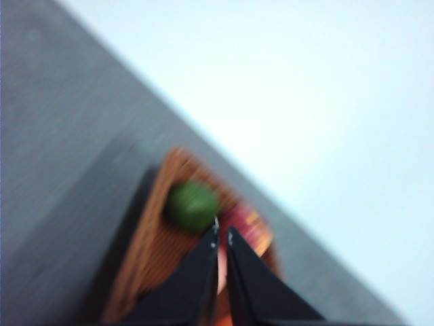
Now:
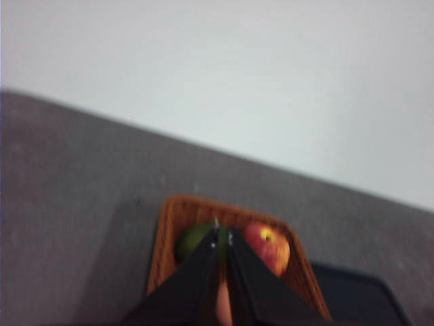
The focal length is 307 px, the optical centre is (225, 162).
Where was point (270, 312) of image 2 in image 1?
on the gripper
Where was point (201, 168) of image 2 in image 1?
[193, 146]
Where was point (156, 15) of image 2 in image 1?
out of view
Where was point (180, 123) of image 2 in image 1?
[189, 97]
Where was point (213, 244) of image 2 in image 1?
on the gripper
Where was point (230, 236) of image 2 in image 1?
on the gripper
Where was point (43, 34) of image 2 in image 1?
out of view
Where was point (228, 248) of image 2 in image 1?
on the gripper
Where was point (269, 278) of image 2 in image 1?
on the gripper
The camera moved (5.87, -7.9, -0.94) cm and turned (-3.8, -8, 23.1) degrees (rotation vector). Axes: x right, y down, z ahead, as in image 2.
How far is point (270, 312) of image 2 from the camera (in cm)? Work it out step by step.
In image 1: it moves with the camera, so can't triangulate
Estimated depth ≈ 7.2 cm
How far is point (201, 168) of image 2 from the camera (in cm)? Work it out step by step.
In image 1: (193, 146)
Lens distortion: small
Without the rotation = (193, 146) rotated by (3.8, 8, -23.1) degrees = (227, 131)
Disparity in y = 131 − 168 = -37 px
Pixels from centre = 131 − 162 = -31 px
Depth = (focal length × move down − pixels from centre × move ahead) ÷ disparity = (307 × (-7.9) − (-31) × (-0.94)) ÷ (-37) = (-2425.3 − 29.14) ÷ (-37) = -2454.44 ÷ (-37) = 66.3 cm
